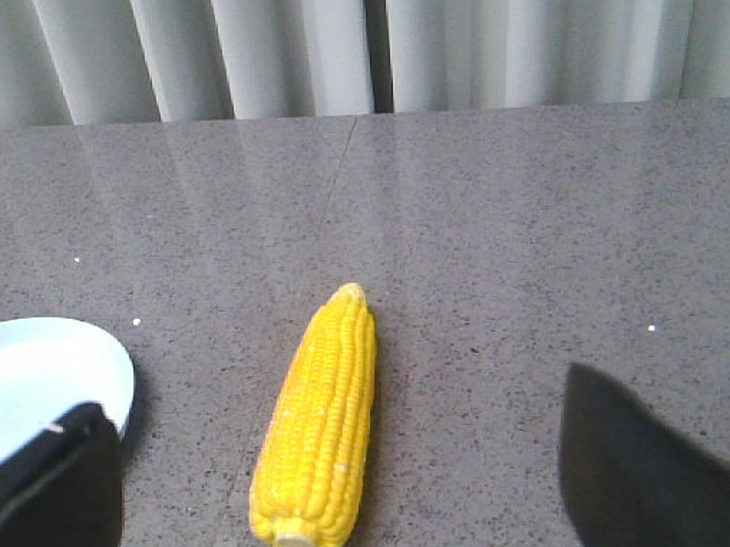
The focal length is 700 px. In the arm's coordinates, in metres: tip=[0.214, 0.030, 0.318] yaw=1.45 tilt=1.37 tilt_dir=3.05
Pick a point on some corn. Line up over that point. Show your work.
Corn: at (304, 491)
Spot straight below the gripper: below the image
Error right in the image ≈ -0.040 m
Error up in the image ≈ 0.125 m
Image right, in the arm's axes = (cos(yaw), sin(yaw)) = (cos(1.45), sin(1.45)) = (0.121, 0.993)
Image up, in the arm's axes = (-sin(yaw), cos(yaw)) = (-0.993, 0.121)
Move = error right * image right + error up * image up = -0.040 * (0.121, 0.993) + 0.125 * (-0.993, 0.121) = (-0.129, -0.025) m
New position = tip + move = (0.214, 0.030) + (-0.129, -0.025) = (0.085, 0.005) m
Distance to move = sqrt((-0.129)^2 + (-0.025)^2) = 0.131 m
Lined up before the move (within 0.02 m)? 0.131 >= 0.02, so no
